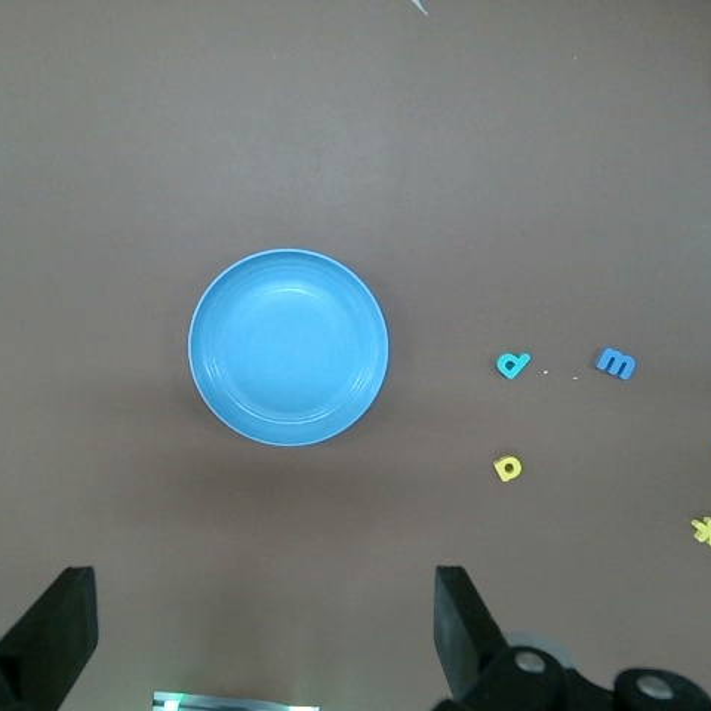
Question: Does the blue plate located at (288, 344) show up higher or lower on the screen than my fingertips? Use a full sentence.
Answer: The blue plate located at (288, 344) is higher in the frame.

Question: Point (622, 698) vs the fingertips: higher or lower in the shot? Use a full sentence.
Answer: Point (622, 698) is lower in the shot.

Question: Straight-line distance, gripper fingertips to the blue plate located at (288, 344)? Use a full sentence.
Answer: The blue plate located at (288, 344) is located 42.8 cm from the end effector's fingertips.

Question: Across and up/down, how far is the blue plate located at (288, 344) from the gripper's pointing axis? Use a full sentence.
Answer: In gripper coordinates, pointing the fingers straight at the blue plate located at (288, 344) calls for a shift of 0.6 cm to the left and 4.3 cm up.

